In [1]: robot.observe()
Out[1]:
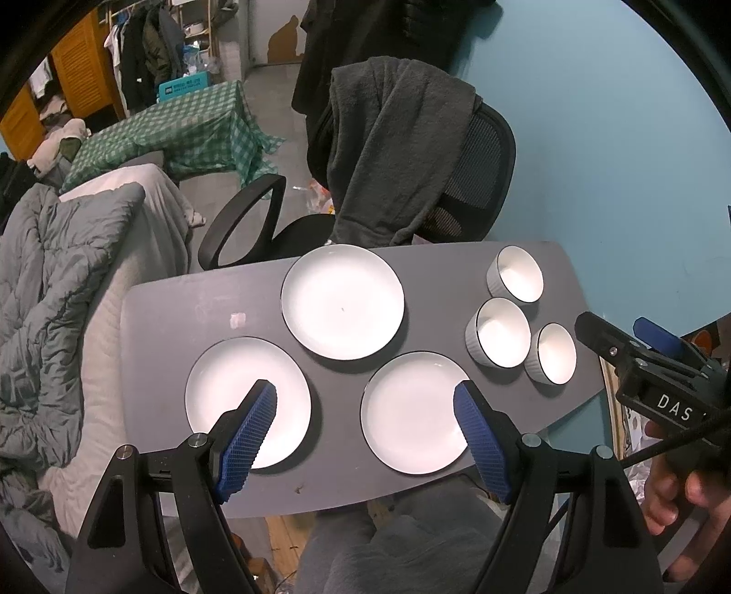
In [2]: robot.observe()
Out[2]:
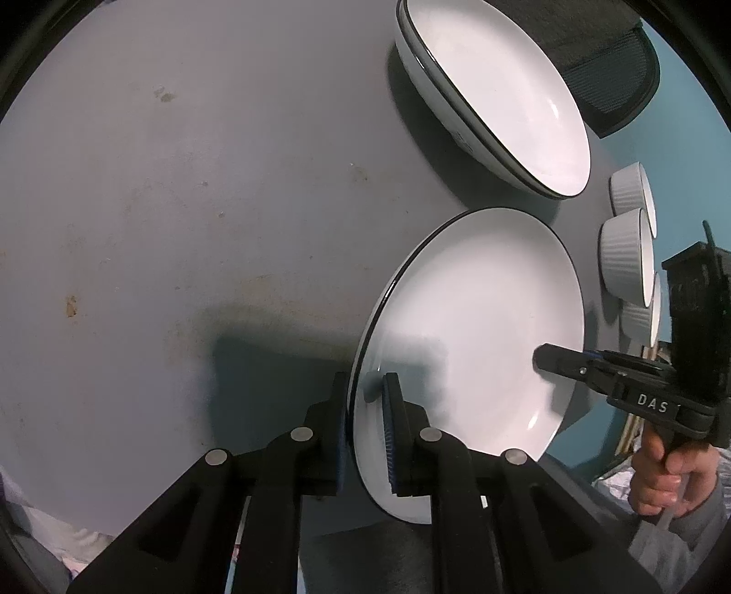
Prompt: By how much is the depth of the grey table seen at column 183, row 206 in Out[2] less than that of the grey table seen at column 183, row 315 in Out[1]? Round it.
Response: 27cm.

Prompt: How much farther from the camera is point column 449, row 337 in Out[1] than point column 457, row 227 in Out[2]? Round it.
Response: 31cm.

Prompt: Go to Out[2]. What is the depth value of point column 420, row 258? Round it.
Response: 10cm.

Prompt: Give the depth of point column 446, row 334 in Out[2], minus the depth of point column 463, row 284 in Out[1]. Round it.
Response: -33cm.

